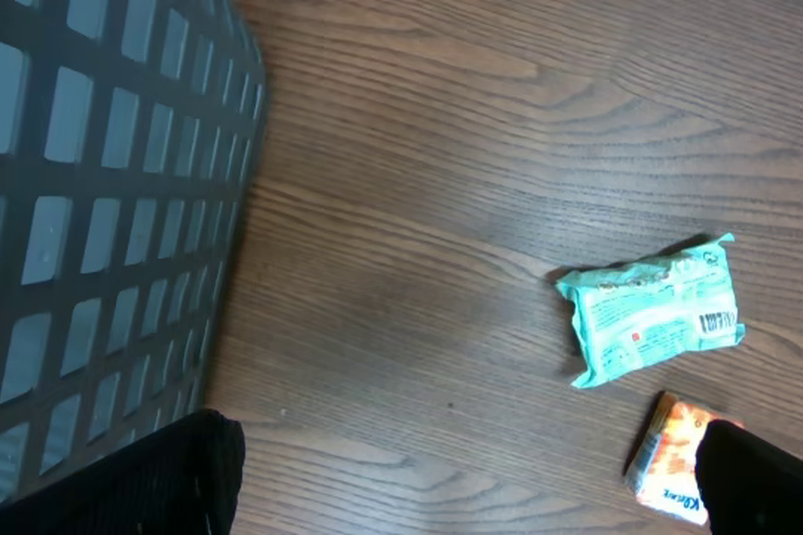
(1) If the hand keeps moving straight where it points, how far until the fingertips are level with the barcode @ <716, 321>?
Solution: 20.0 centimetres
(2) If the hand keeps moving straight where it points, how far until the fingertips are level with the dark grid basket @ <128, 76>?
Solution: 9.7 centimetres
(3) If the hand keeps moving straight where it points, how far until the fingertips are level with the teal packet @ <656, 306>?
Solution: 19.8 centimetres
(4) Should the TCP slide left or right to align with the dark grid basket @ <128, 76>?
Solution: left
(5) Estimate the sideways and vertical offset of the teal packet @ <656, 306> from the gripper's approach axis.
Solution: right 12.1 centimetres and down 8.7 centimetres
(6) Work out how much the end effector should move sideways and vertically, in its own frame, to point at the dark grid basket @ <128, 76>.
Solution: left 11.1 centimetres and up 6.0 centimetres
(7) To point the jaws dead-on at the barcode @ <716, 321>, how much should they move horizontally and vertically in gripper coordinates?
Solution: right 16.4 centimetres and down 9.9 centimetres
